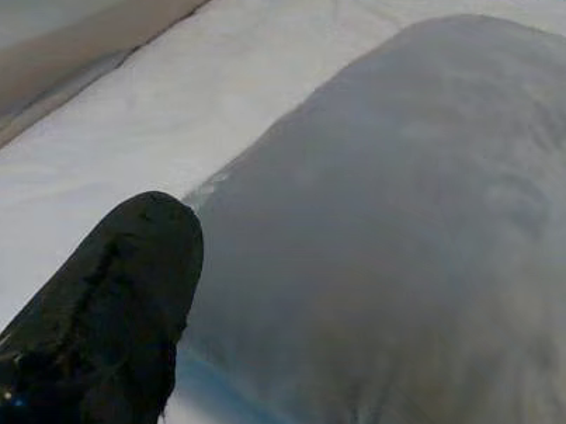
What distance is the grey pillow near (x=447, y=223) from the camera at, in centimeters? 22.3 cm.
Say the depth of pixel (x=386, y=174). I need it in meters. 0.248 m.
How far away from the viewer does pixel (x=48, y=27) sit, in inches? 24.9 in.
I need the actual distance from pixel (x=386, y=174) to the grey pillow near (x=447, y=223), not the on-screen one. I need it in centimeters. 3.8 cm.
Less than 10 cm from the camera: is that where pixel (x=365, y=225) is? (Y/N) N.
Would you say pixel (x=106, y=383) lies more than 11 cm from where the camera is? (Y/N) N.
